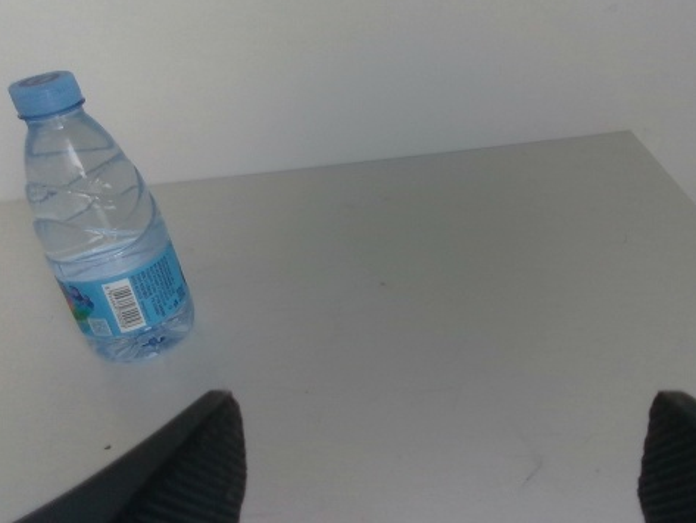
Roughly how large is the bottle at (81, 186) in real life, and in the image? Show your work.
Physical size ≈ 16.4 cm
Opposite edges: (31, 78), (157, 352)
Size in pixels = √((157 - 31)² + (352 - 78)²) = 302 px
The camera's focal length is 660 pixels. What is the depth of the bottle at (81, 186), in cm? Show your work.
Depth = focal length · physical size / size in pixels = 660 · 16.4 / 302 = 35.8 cm
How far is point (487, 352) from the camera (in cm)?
37.4
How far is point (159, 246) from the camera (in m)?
0.385
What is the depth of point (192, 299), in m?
0.428
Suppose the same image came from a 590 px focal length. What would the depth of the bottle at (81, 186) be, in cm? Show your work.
Depth = focal length · physical size / size in pixels = 590 · 16.4 / 302 = 32.0 cm
